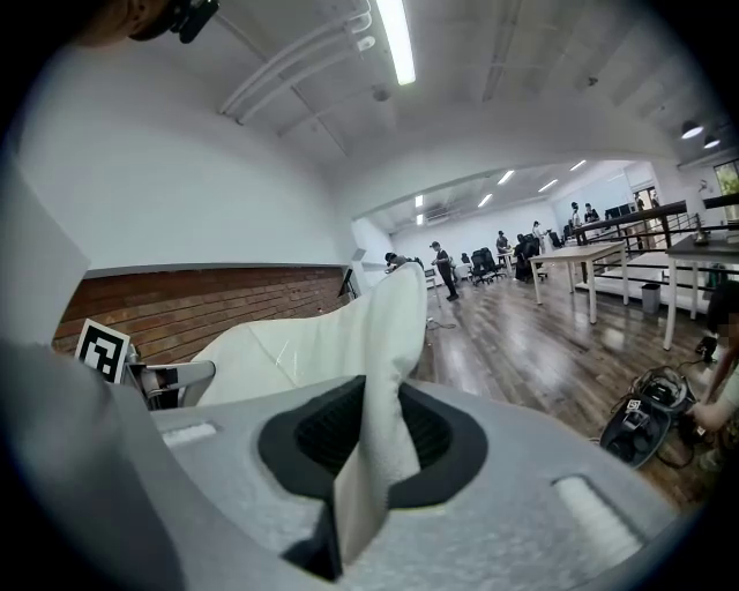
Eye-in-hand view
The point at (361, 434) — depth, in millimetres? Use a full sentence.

The point at (361, 434) is at a depth of 91mm.

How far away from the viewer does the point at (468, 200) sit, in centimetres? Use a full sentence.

From the viewpoint of this photo, the point at (468, 200) is 442.8cm away.

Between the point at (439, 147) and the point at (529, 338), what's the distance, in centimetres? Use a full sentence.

The point at (529, 338) lies at a distance from the point at (439, 147) of about 280.1cm.

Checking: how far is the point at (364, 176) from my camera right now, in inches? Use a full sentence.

From the viewpoint of this photo, the point at (364, 176) is 93.7in away.

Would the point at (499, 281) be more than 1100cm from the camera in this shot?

No

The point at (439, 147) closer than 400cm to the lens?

Yes

